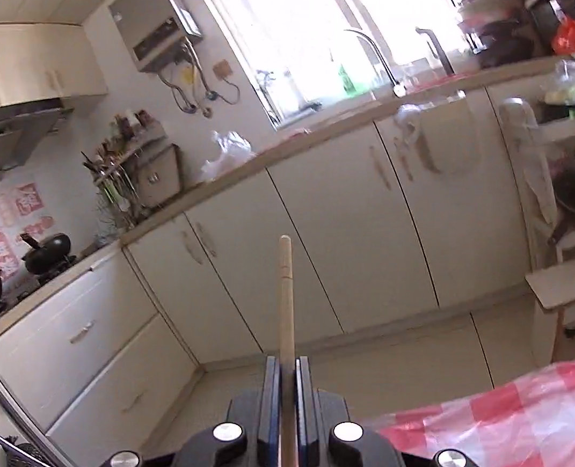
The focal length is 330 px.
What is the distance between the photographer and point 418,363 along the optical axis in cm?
95.6

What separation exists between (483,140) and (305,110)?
888 millimetres

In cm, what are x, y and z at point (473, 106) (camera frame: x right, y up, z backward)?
(53.6, 39.7, -81.3)

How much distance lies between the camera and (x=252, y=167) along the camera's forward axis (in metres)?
1.07

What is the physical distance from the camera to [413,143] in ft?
2.85

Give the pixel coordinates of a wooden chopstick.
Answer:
(285, 294)

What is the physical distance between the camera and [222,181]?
1116 mm

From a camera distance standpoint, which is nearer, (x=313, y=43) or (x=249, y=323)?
(x=249, y=323)

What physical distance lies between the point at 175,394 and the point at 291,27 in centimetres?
179.8

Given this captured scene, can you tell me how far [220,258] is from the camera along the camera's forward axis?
1.22m

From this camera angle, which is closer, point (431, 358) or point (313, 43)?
point (431, 358)

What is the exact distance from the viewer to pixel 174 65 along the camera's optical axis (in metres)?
1.53

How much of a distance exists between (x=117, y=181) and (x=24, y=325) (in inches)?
41.61

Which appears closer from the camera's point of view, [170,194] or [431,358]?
[431,358]

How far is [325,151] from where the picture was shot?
3.255 feet

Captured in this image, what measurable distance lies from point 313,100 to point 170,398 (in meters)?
1.51

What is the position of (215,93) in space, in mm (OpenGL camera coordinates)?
(-357, 723, -1549)

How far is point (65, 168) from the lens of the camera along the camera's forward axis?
1.69 metres
